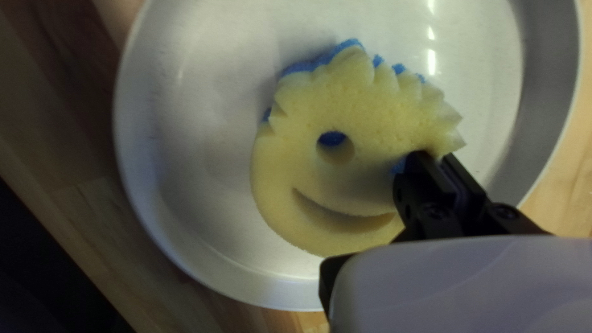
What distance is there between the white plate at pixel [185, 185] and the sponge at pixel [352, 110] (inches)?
about 4.2 in
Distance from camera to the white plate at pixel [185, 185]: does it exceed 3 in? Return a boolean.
true
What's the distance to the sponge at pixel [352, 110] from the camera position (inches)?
about 5.4 in
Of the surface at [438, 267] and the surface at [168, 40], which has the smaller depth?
the surface at [438, 267]
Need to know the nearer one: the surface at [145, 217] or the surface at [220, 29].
the surface at [220, 29]
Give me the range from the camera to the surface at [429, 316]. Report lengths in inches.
about 2.5 in
